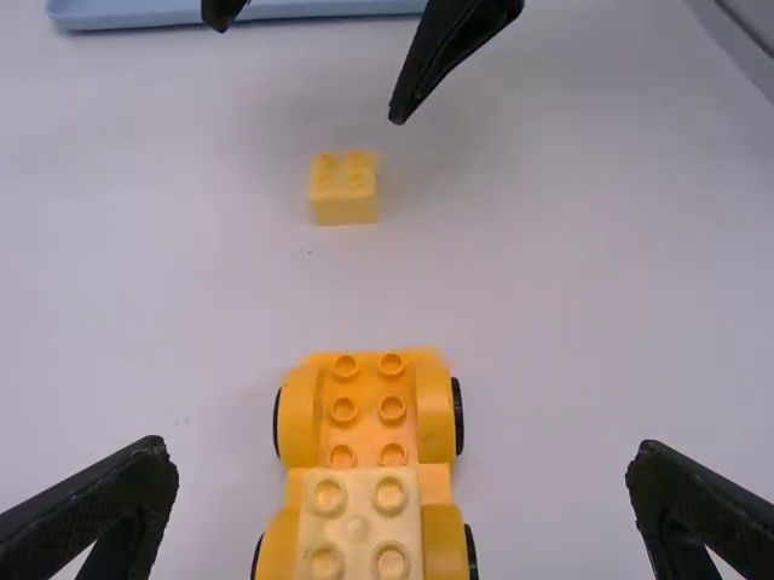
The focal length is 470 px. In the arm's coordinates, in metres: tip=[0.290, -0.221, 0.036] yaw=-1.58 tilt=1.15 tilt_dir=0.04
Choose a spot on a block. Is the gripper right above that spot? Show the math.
Block: pixel (342, 180)
Where the gripper would land: (413, 512)
Offset right in the image: about -0.031 m
Offset up in the image: about 0.159 m
Image right, in the arm's axes = (cos(yaw), sin(yaw)) = (cos(-1.58), sin(-1.58)) = (-0.009, -1.000)
Image up, in the arm's axes = (-sin(yaw), cos(yaw)) = (1.000, -0.009)
Move = offset right * image right + offset up * image up = -0.031 * (-0.009, -1.000) + 0.159 * (1.000, -0.009) = (0.159, 0.030) m
Target = tip + move = (0.290, -0.221) + (0.159, 0.030) = (0.449, -0.191) m
Distance to move = sqrt(0.159^2 + 0.030^2) = 0.162 m
Lined up (within 0.02 m)? 0.162 >= 0.02, so no
